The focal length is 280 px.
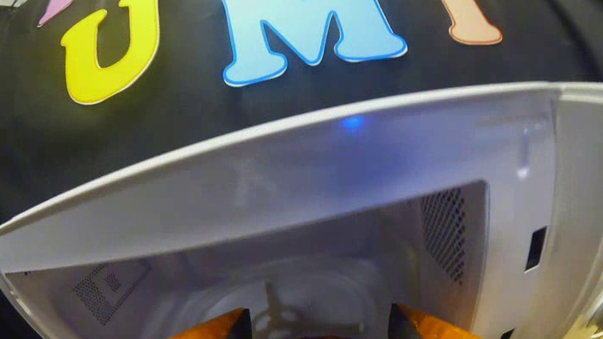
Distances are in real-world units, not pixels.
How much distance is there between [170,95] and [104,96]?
0.528ft

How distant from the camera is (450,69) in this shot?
45.4 centimetres

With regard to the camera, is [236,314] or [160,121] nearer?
[236,314]

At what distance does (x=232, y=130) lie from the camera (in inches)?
18.39

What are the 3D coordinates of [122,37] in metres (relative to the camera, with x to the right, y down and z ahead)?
(-0.372, -0.329, 0.428)

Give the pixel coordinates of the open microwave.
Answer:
[534,165]

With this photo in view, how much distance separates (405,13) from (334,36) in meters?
0.16

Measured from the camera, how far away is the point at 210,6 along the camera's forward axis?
1.404ft

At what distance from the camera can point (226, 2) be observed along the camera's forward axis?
427mm

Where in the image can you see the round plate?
(312, 293)

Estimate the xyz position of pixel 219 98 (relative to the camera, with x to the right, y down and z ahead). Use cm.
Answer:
(-14.1, -14.2, 45.9)

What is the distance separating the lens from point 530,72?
1.414 ft

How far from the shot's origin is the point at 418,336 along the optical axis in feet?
0.30

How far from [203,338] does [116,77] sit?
562 mm

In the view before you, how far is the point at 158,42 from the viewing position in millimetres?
436

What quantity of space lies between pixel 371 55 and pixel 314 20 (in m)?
0.12

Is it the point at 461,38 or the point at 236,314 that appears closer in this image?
the point at 236,314

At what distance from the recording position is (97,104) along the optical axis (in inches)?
17.46
